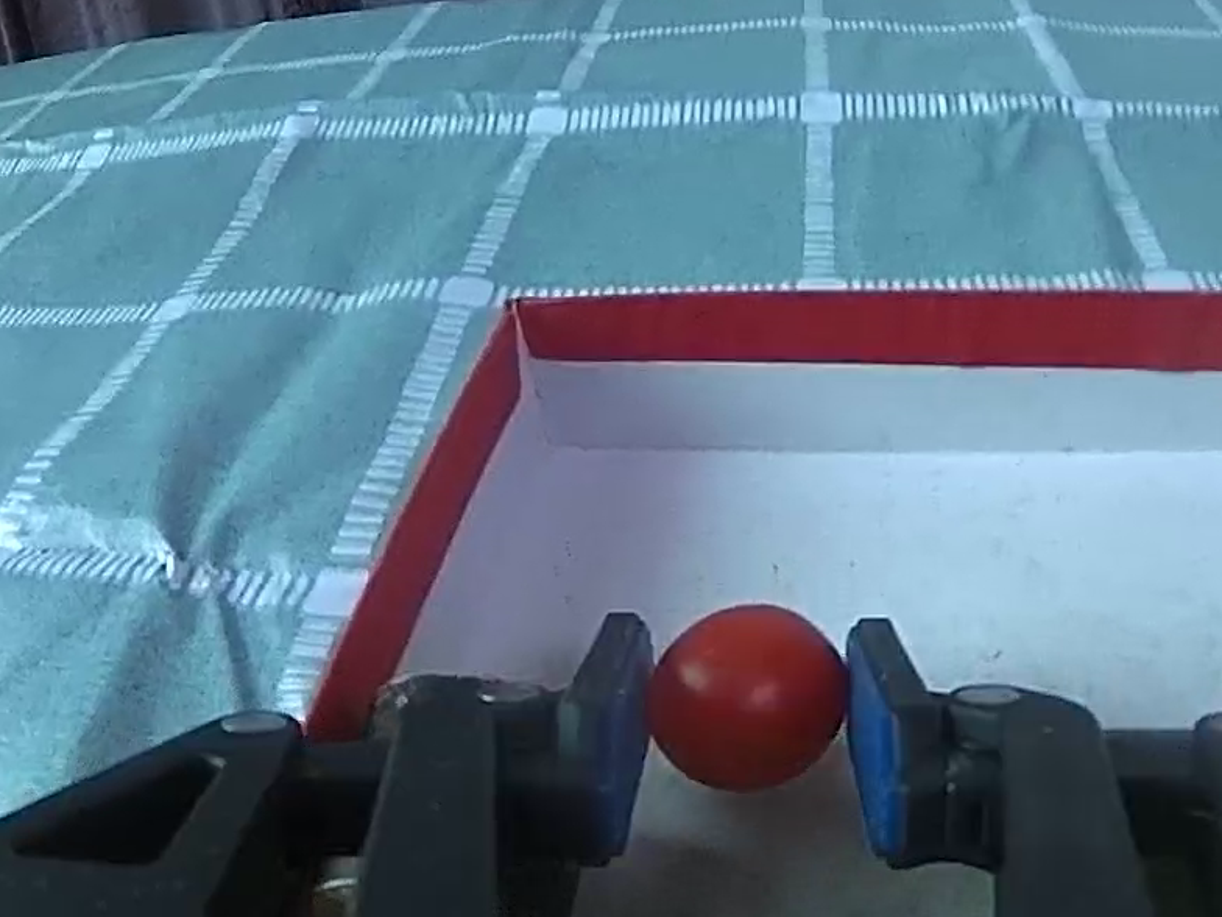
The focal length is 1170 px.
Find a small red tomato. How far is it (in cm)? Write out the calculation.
Pixel: (747, 699)
Endpoints: (677, 768), (816, 629)
Size in the image = √((816 - 677)² + (768 - 629)²) = 197 px
True size ≈ 2.5 cm
Depth = focal length × true size / size in the image = 1170 × 2.5 / 197 = 14.8 cm
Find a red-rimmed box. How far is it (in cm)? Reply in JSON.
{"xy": [1161, 509], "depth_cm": 21.0}
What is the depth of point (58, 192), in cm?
36.9
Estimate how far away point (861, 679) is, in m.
0.13
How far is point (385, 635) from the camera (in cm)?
16.3
